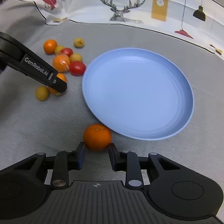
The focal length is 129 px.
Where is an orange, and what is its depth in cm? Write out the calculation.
Pixel: (97, 137)
Edge pixels: (83, 137), (111, 137)
Span in pixels = 111 − 83 = 28 px
Actual span ≈ 3.2 cm
Distance = focal length × actual span / span in pixels = 129 × 3.2 / 28 = 14.7 cm
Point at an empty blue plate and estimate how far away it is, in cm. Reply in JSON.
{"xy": [184, 124], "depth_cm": 16.0}
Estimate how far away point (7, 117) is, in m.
0.221
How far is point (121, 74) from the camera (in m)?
0.238
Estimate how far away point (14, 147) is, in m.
0.191
